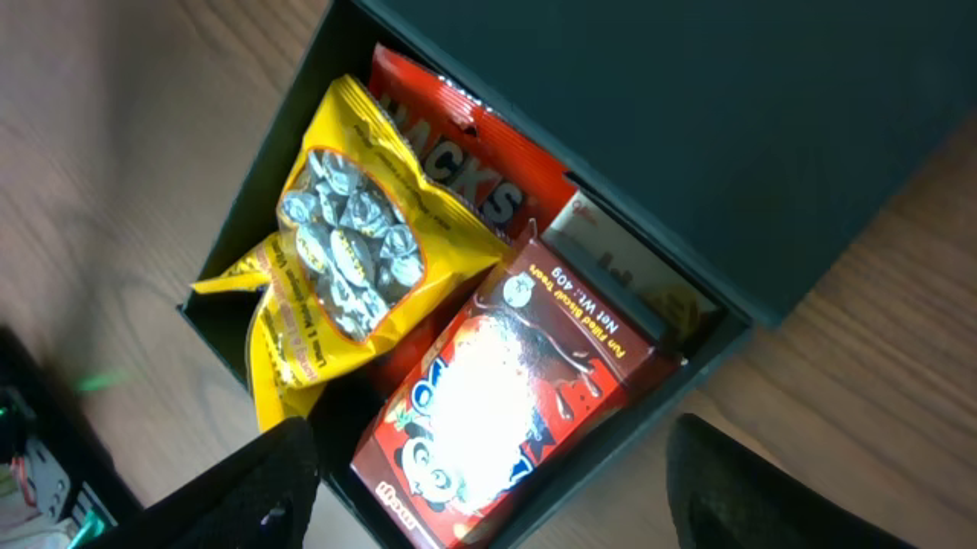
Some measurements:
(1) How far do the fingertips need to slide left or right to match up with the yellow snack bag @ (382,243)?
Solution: left 4.5 cm
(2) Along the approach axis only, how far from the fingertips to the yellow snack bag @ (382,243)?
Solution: 12.8 cm
